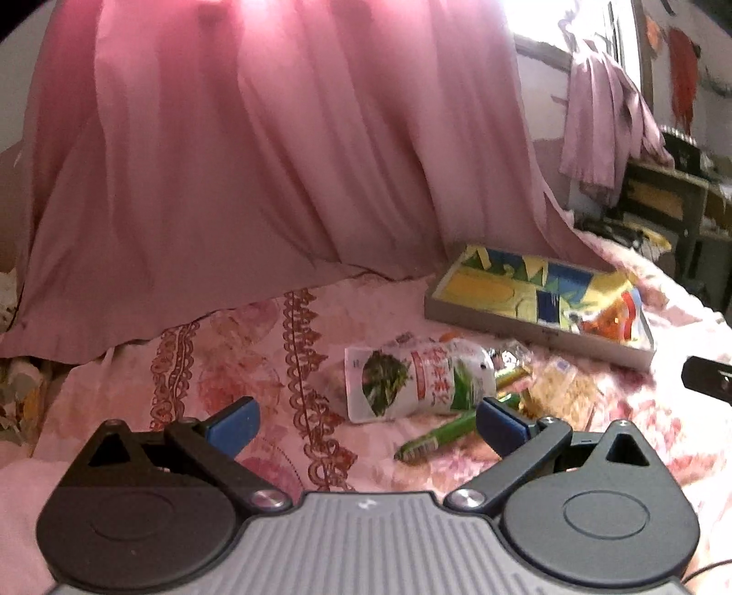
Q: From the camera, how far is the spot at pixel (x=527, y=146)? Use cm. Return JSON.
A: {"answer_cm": 54.3}
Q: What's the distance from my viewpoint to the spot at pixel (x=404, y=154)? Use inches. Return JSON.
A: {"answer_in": 23.7}
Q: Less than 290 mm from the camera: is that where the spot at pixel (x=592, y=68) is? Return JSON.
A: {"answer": false}
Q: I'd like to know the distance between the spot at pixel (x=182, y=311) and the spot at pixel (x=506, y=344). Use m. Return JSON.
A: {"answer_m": 0.458}
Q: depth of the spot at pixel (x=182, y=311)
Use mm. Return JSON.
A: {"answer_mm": 454}
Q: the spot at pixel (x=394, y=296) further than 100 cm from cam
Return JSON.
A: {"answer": false}
